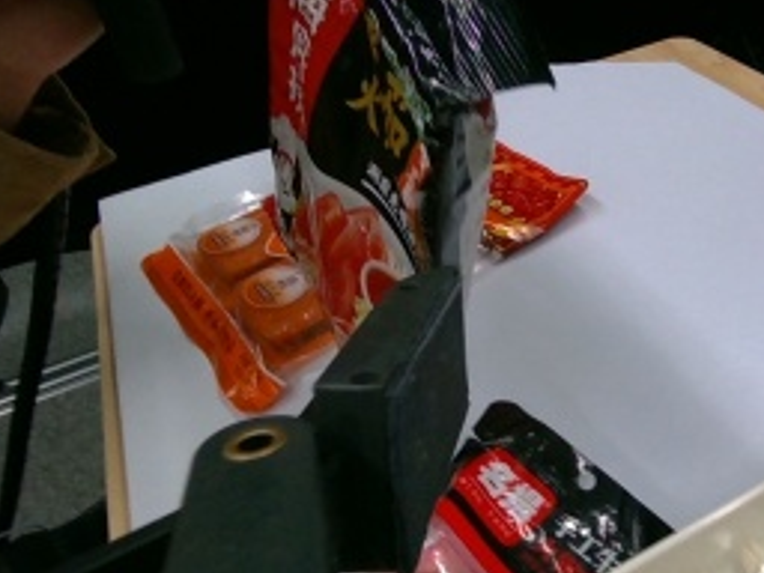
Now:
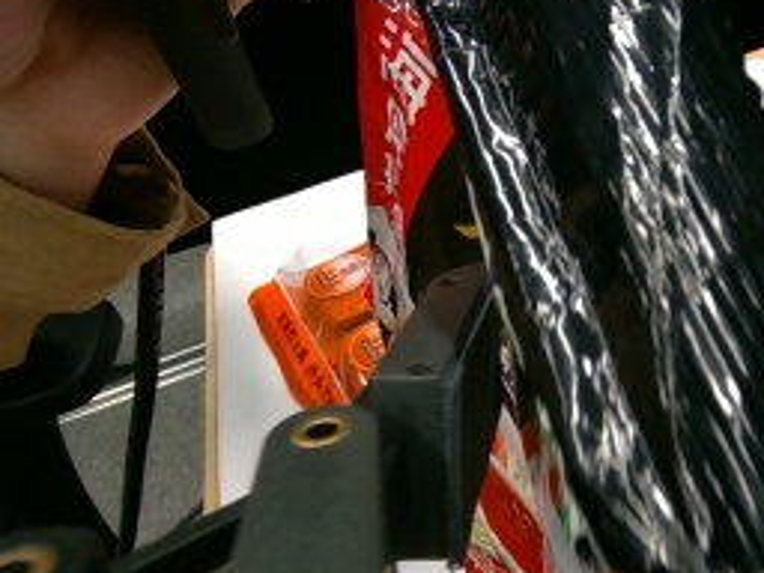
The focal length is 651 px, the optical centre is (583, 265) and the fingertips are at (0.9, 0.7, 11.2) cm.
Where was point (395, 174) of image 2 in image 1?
[300, 79]
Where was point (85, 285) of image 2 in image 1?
[6, 208]
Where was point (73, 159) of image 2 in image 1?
[8, 88]
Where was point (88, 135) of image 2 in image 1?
[24, 67]
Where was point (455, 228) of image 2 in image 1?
[346, 104]
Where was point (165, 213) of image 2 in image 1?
[78, 147]
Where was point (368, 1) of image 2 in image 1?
out of view
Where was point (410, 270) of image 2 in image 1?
[310, 152]
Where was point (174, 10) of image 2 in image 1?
out of view
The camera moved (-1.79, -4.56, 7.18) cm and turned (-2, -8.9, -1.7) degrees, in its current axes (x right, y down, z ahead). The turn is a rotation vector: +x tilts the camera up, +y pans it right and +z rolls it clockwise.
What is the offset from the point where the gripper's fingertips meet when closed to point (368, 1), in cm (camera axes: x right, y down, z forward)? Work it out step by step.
Same point in image 1: out of view, so can't triangulate
Depth ≈ 14.6 cm
Right of the camera = (x - centre x) * depth / focal length = (368 - 583) * 14.6 / 651 = -4.8 cm
Down from the camera = (y - centre y) * depth / focal length = (1 - 265) * 14.6 / 651 = -5.9 cm
From the fingertips = (right, down, depth) - fingertips = (-4.8, -5.9, 14.6) - (0.9, 0.7, 11.2) = (-5.7, -6.6, 3.4) cm
Would the fingertips close on that exact spot? no
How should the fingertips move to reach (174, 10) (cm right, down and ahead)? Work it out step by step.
Same point in image 1: out of view, so can't triangulate
Depth ≈ 19.6 cm
Right of the camera ≈ -12.5 cm
Down from the camera ≈ -7.8 cm
From the fingertips = (right, down, depth) - fingertips = (-12.5, -7.8, 19.6) - (0.9, 0.7, 11.2) = (-13.4, -8.5, 8.4) cm
Would the fingertips close on that exact spot? no
